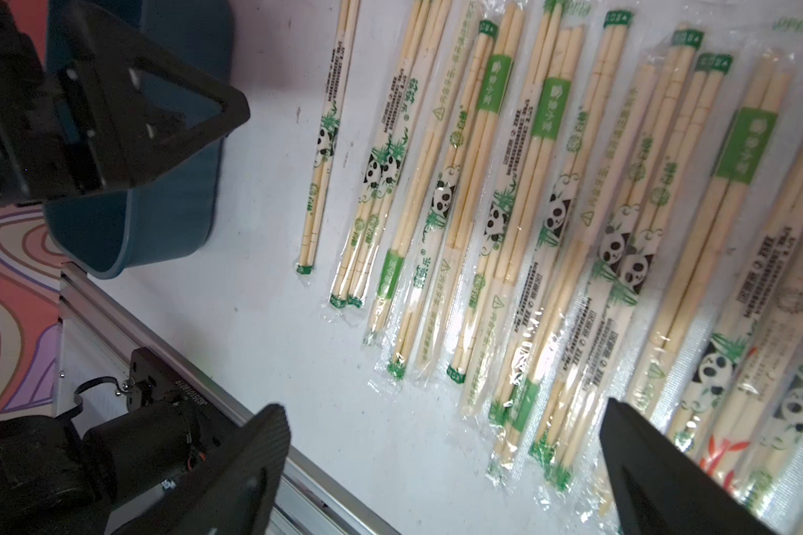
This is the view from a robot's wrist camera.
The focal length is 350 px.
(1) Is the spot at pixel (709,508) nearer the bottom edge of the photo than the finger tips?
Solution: Yes.
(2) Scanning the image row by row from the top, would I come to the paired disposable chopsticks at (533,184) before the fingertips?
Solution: Yes.
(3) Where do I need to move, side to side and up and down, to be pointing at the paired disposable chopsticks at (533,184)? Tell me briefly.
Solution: 4.0 cm to the right and 2.5 cm up, roughly.
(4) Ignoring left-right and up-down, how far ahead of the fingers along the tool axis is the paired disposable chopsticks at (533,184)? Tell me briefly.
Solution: Looks like 10.8 cm.
